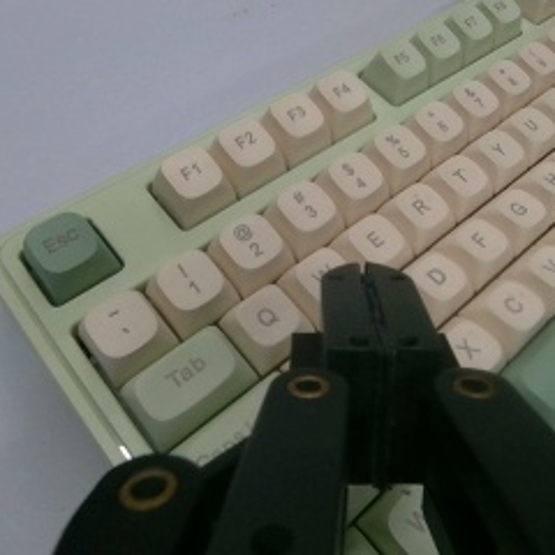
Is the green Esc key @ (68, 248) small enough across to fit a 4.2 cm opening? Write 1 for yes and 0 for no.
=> 1
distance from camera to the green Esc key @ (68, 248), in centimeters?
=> 12.3
